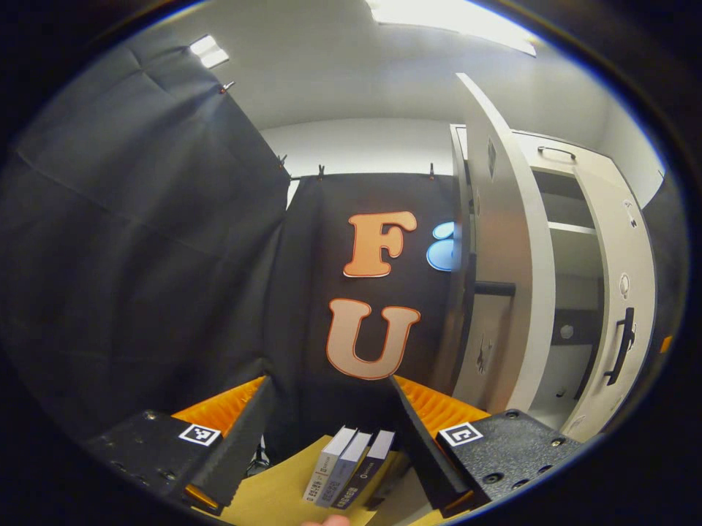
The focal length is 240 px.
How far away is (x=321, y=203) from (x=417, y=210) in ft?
1.38

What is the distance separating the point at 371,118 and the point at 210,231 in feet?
6.18

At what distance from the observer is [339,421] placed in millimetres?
669

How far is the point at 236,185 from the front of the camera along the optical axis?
620 mm

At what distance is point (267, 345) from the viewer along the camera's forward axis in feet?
2.36

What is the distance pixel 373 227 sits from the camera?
0.88m

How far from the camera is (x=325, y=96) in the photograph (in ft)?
4.99

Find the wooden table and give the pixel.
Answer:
(272,500)

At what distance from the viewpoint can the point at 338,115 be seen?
1795 millimetres

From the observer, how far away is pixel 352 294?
792 mm

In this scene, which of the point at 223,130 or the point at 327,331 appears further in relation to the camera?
the point at 327,331

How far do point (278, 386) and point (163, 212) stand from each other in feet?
2.35

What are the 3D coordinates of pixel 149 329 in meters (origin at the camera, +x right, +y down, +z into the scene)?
(-0.407, 0.156, 0.325)

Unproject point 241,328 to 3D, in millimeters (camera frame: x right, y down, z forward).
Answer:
(-335, 231, 640)

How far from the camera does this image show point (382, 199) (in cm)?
93.1

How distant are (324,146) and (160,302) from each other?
1823mm

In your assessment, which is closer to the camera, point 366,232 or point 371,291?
point 371,291
